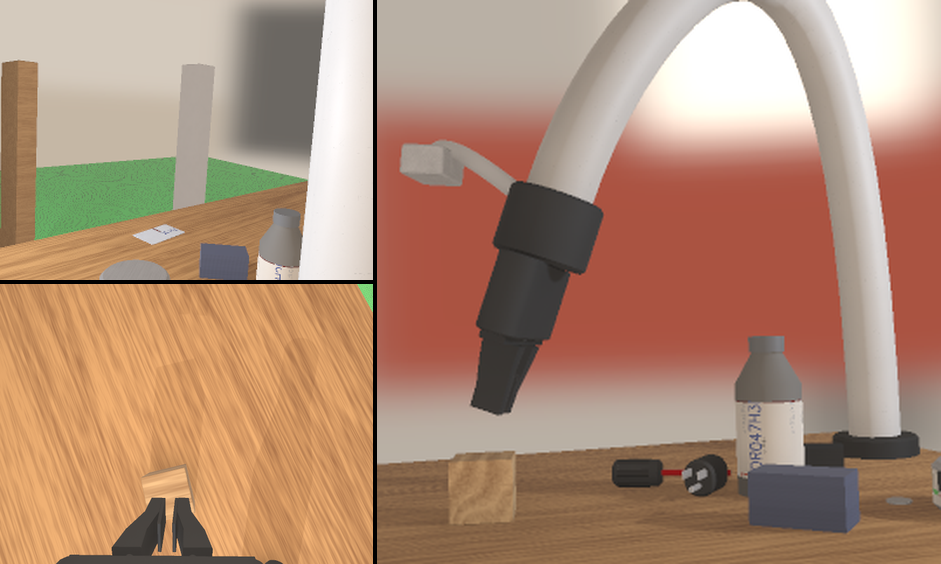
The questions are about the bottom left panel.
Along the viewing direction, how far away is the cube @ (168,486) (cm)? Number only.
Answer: 21
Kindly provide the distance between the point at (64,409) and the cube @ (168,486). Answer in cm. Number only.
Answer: 17
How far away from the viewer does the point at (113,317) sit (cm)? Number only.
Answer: 28
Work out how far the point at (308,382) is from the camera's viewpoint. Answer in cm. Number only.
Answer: 26
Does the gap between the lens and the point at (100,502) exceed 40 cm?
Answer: No
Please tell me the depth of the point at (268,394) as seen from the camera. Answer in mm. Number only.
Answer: 262
